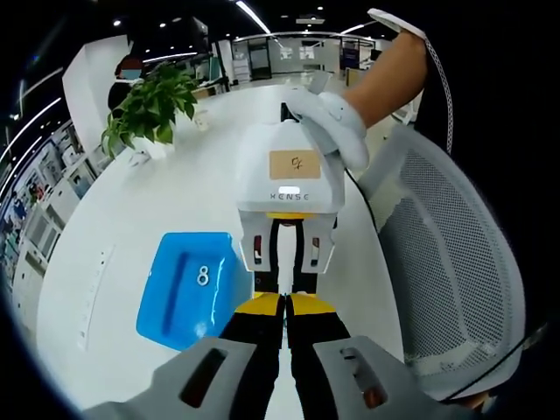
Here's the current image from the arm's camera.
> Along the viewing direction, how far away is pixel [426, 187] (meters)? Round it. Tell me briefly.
The image puts pixel [426, 187] at a depth of 0.2m.
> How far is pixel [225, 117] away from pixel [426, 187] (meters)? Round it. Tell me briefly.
From pixel [225, 117] to pixel [426, 187] it is 0.9m.
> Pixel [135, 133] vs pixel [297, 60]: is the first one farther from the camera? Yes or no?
no
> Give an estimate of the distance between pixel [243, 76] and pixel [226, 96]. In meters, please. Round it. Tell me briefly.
Pixel [226, 96] lies at a distance from pixel [243, 76] of about 5.5m.
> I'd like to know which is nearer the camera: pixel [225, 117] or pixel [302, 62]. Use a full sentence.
Of pixel [225, 117] and pixel [302, 62], nearest the camera position is pixel [225, 117].
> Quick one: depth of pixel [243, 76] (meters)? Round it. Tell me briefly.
The depth of pixel [243, 76] is 5.1m.
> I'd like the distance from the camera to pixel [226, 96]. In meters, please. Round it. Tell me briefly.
The image puts pixel [226, 96] at a depth of 1.2m.
